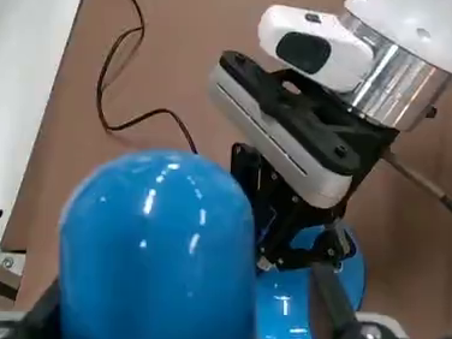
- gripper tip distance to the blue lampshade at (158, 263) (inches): 2.0
